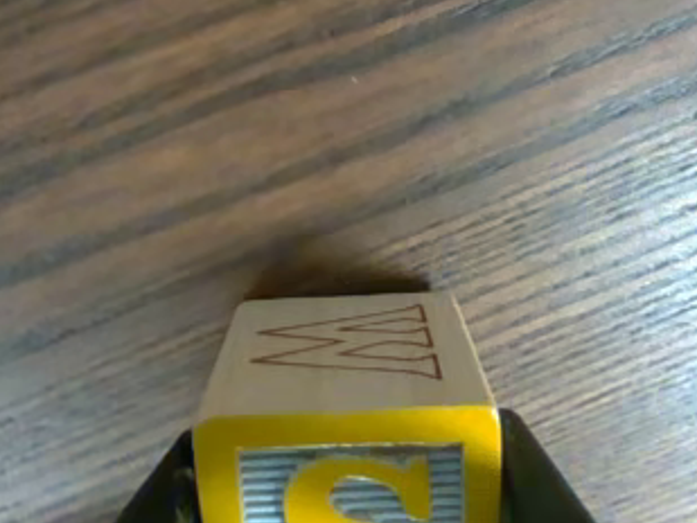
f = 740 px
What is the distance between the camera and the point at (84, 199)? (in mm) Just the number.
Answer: 95
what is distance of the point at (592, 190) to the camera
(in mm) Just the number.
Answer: 100
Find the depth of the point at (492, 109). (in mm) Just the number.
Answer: 96
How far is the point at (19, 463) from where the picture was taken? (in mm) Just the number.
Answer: 106
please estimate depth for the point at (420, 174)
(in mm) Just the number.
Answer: 98
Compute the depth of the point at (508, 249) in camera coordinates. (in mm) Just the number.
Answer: 102
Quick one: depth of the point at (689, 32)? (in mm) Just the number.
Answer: 95
